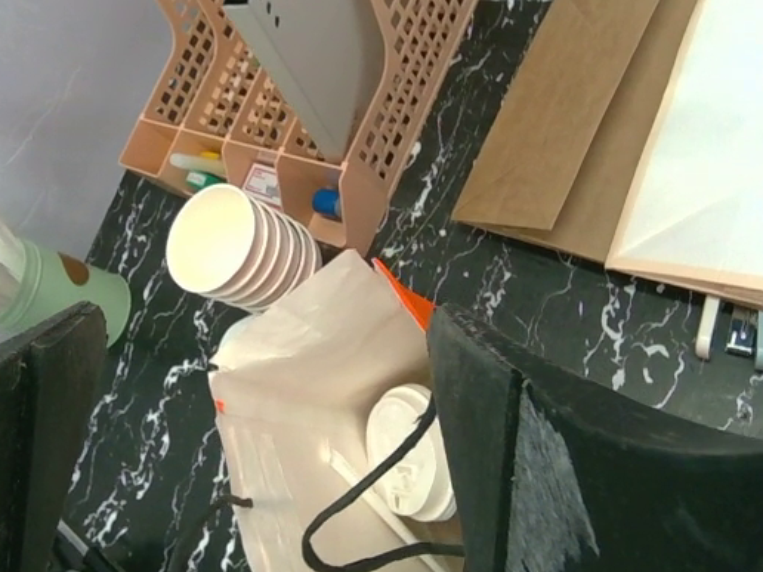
Input: Quick one: lateral offset from the jaws to the white lid at pixel column 417, row 492? In centimeters, please.
Output: Right: 8.6 centimeters.
Input: Along the approach direction, how far is the white lid at pixel column 417, row 492 past the fingertips? In centimeters, please.
Output: 5.5 centimeters.
